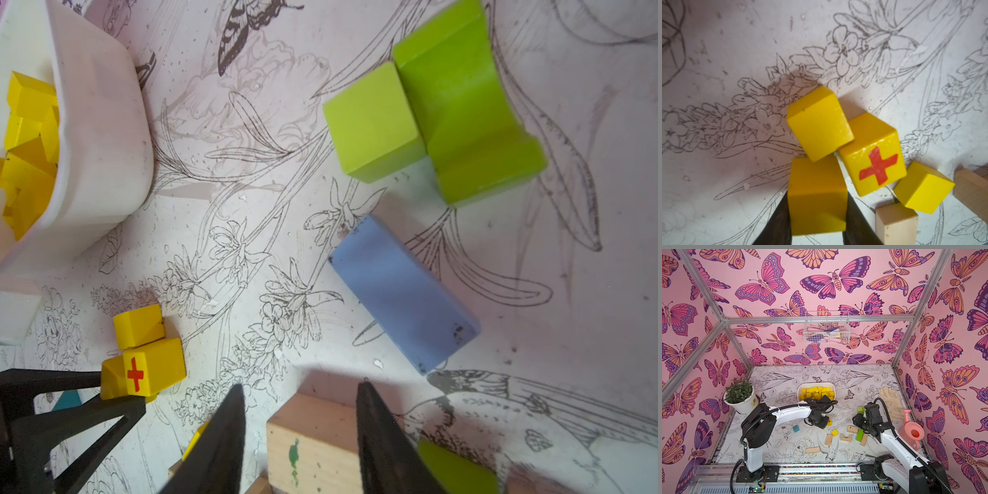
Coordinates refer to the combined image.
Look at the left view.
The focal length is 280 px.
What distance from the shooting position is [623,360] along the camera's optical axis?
106 mm

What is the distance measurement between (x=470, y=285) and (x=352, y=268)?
0.160ft

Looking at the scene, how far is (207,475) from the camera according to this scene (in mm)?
59

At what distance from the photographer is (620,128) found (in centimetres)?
10.3

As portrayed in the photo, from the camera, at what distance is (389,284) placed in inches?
4.77

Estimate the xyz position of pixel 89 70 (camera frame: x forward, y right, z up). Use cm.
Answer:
(16.3, -15.6, 10.7)

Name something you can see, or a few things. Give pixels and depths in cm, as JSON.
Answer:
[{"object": "pale blue bar", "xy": [403, 295], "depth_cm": 11.9}, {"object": "lime green cube", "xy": [374, 123], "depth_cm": 10.5}, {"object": "bare tan wooden block", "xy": [313, 445], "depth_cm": 12.4}, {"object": "lime green arch block", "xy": [467, 106], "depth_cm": 10.7}]

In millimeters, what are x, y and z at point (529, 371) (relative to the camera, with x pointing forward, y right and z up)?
(117, 76, -44)

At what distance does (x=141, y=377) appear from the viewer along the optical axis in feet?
0.59

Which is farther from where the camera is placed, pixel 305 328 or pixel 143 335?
pixel 143 335

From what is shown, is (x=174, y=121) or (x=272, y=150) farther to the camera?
(x=174, y=121)

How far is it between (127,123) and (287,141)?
125 millimetres

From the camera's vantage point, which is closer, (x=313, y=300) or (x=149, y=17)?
(x=313, y=300)

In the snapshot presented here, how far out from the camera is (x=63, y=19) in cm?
15.6

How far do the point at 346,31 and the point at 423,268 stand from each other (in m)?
0.12

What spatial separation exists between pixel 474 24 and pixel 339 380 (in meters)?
0.15

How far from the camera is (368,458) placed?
0.09 m

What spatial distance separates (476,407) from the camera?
12.4cm
